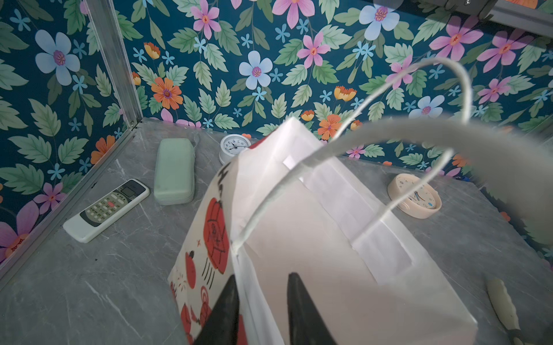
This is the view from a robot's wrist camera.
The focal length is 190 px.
what is distance of the point at <87, 320> to the camera
Measure in millimeters.

268 millimeters.

The point at <170, 87> or the point at <49, 220>: which one is farther away from the camera?

The point at <170, 87>.

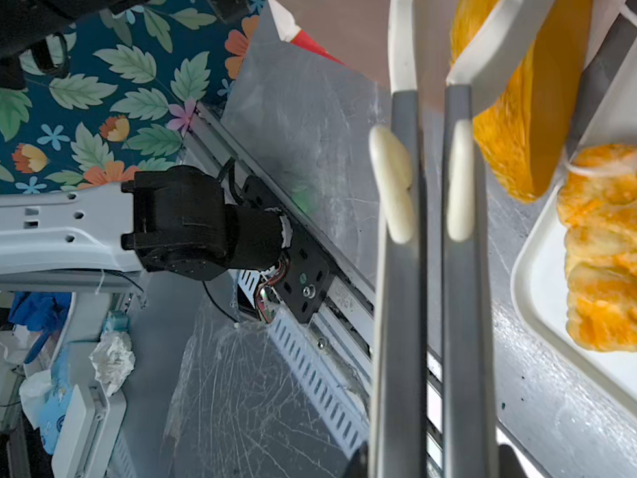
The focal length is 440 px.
what is distance of the point at <573, 303> to the camera
Measure in millimeters.

227 millimeters.

The point at <149, 362> or the point at <297, 244>: which one is farther away from the camera?

The point at <149, 362>.

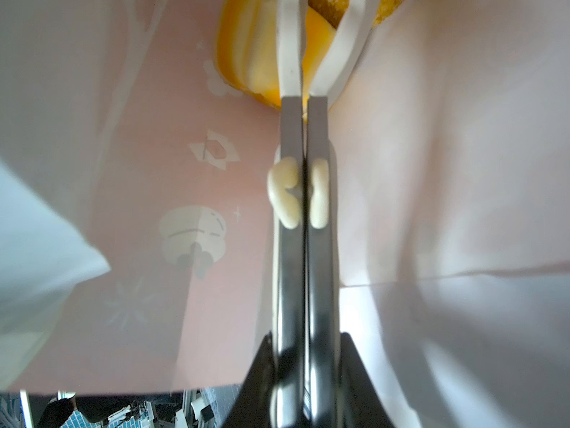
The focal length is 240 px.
what is distance of the point at <250, 82> to the camera
Measure in millimeters.

163 millimeters.

The point at <193, 403> or the point at <324, 397>: which one is farther away from the camera?

The point at <193, 403>.

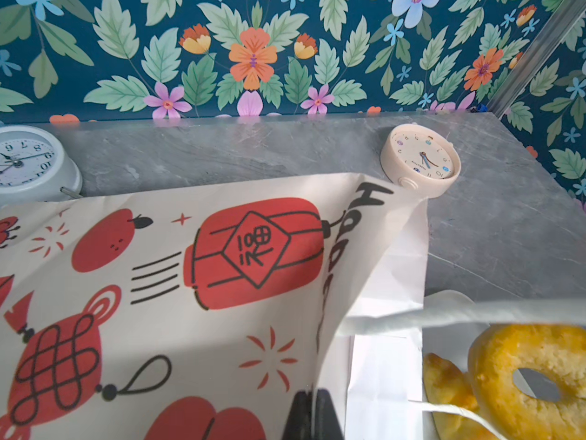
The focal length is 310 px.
what is distance of the point at <549, 269> to the camera
Measure in millimeters.

442 millimeters.

The point at <158, 258> or the point at <304, 415>: which one is farther away from the camera?

The point at <158, 258>.

